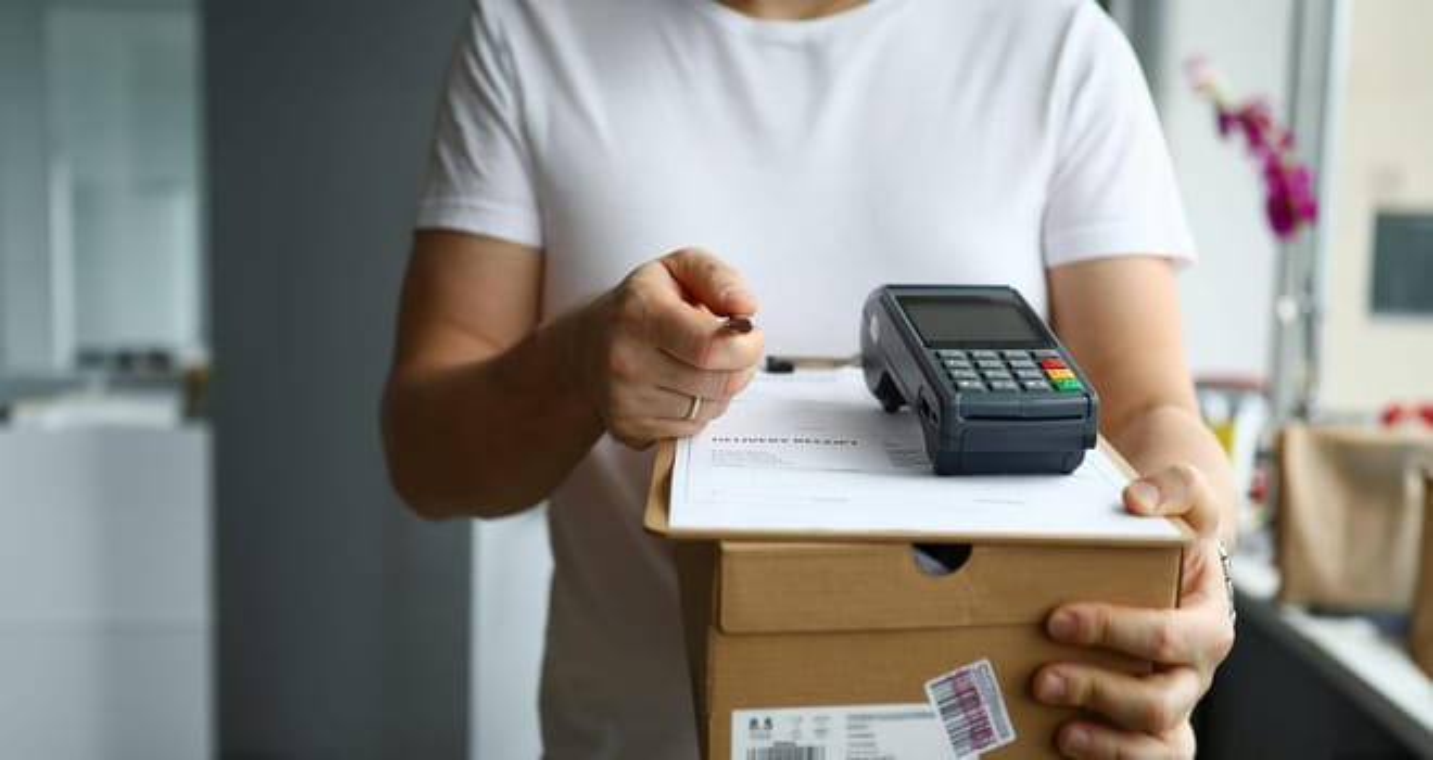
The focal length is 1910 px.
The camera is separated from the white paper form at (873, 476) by 84.7 centimetres.
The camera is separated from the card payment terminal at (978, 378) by 84.4 centimetres.
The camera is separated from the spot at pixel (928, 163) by 113.2 centimetres.
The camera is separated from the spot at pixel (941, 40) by 116.4 centimetres.
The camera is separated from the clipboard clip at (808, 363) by 108.4 centimetres.
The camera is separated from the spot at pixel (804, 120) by 115.0 centimetres.
